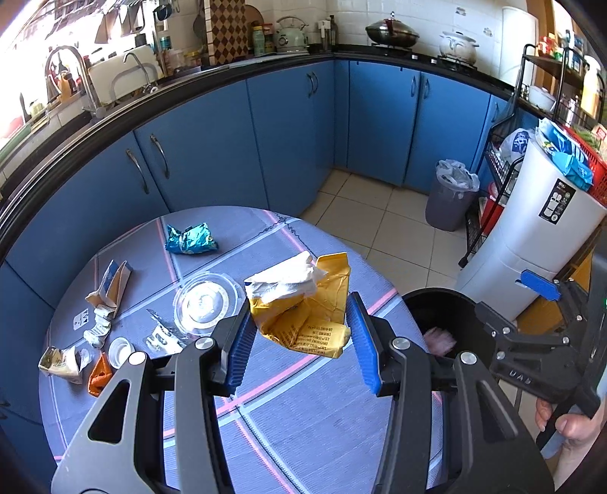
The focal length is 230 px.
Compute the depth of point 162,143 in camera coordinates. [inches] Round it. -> 16 in
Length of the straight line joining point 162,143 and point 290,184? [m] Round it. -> 0.64 m
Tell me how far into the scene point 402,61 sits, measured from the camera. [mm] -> 803 mm
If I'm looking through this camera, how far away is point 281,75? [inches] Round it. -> 26 in
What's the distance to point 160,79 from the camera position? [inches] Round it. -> 25 in
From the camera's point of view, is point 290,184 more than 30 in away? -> Yes
